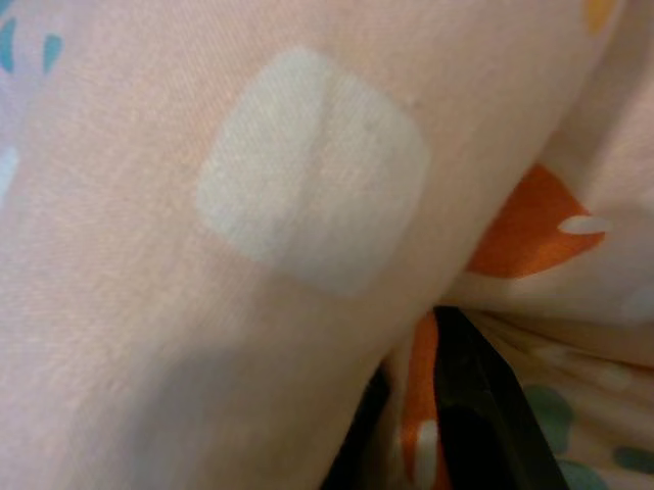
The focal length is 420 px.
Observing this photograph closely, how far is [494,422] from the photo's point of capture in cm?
7.1

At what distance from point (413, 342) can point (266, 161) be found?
0.05 m

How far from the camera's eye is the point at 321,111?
2.14 inches

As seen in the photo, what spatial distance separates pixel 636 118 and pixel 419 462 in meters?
0.07

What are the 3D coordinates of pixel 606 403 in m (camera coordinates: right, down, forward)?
(0.061, 0.036, 0.090)

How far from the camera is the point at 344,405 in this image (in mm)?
73

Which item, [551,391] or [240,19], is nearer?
[240,19]

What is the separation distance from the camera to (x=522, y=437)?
2.68 inches

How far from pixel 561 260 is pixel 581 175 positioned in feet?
0.05

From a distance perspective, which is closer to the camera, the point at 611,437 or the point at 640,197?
the point at 640,197

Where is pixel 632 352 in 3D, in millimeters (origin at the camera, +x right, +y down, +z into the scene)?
(64, 24, 86)

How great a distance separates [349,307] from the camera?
6.1 cm

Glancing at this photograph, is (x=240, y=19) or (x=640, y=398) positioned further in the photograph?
(x=640, y=398)

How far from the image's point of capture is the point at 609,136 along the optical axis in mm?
67

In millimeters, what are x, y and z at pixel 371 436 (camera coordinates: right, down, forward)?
(8, 36, 75)

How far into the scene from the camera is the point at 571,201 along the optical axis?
0.07m

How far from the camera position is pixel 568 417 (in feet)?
0.30

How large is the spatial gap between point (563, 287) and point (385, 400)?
3.9 centimetres

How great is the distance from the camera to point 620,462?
88 millimetres
